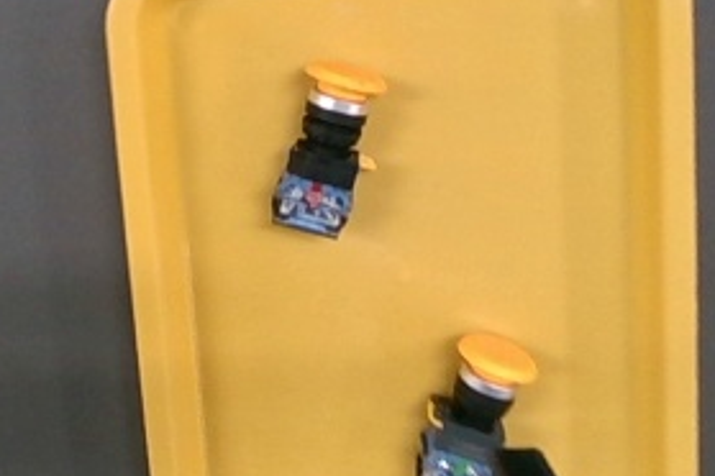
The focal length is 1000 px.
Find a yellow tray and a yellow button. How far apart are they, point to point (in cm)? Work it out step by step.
Yellow tray: at (526, 208), depth ~ 48.9 cm
Yellow button: at (490, 354), depth ~ 47.7 cm
Gap in the image plane ~ 7.2 cm
Depth gap = 48.9 - 47.7 = 1.2 cm
Total distance = sqrt(gap in the image plane**2 + depth gap**2) = sqrt(7.2**2 + 1.2**2) = 7.3 cm
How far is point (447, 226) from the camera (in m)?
0.49
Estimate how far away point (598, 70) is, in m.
0.47
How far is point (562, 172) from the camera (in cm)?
48.4
